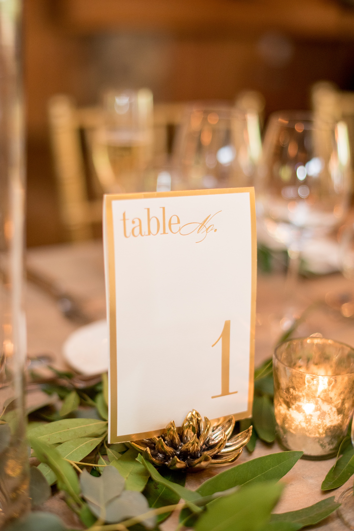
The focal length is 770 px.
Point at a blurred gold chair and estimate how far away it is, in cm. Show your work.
Pixel: (80, 165)
Endpoints: (59, 202), (157, 104)
Span in pixels = √((157 - 59)² + (202 - 104)²) = 139 px
Real span ≈ 27.5 cm
Depth = focal length × real span / span in pixels = 770 × 27.5 / 139 = 152.3 cm
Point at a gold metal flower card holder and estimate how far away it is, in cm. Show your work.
Pixel: (195, 444)
Endpoints: (127, 443), (250, 438)
Span in pixels = √((250 - 127)² + (443 - 438)²) = 123 px
Real span ≈ 7.6 cm
Depth = focal length × real span / span in pixels = 770 × 7.6 / 123 = 47.6 cm
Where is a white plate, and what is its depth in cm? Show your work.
Pixel: (88, 349)
Endpoints: (81, 372), (97, 320)
Span in pixels = √((97 - 81)² + (372 - 320)²) = 54 px
Real span ≈ 4.6 cm
Depth = focal length × real span / span in pixels = 770 × 4.6 / 54 = 65.6 cm
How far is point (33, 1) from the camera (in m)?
2.163
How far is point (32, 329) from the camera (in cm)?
72.9
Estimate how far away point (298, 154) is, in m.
0.713
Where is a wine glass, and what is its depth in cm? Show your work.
Pixel: (124, 141)
Endpoints: (115, 192), (131, 91)
Span in pixels = √((131 - 115)² + (192 - 91)²) = 102 px
Real span ≈ 14.4 cm
Depth = focal length × real span / span in pixels = 770 × 14.4 / 102 = 108.7 cm
